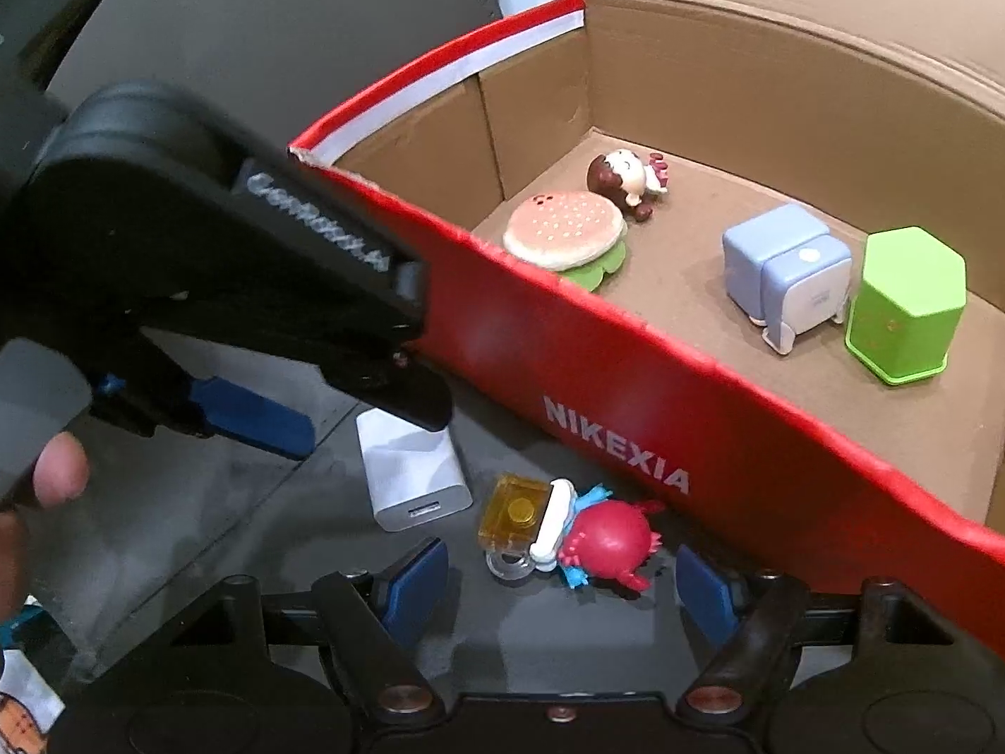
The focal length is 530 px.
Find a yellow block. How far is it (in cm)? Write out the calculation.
Position in the image: (512, 514)
Endpoints: (501, 553), (525, 478)
Apparent size = √((525 - 501)² + (553 - 478)²) = 79 px
Real size ≈ 2.7 cm
Depth = focal length · real size / apparent size = 530 · 2.7 / 79 = 18.1 cm
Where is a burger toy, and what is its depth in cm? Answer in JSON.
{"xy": [564, 234], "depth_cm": 23.0}
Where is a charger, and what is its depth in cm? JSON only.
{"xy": [413, 481], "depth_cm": 19.1}
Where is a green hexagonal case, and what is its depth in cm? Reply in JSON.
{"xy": [903, 308], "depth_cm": 17.3}
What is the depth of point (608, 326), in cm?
11.7
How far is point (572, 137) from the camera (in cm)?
30.1
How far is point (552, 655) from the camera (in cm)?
17.5
